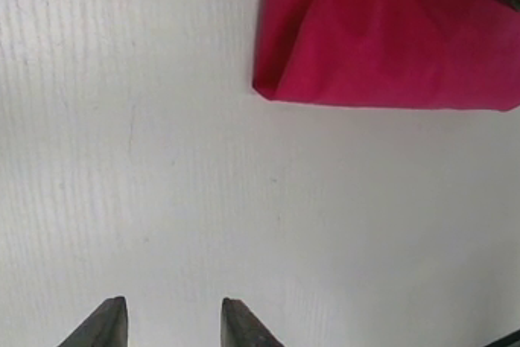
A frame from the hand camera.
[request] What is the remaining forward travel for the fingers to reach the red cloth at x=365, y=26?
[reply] Approx. 19.7 centimeters
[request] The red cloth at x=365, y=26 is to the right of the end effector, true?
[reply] Yes
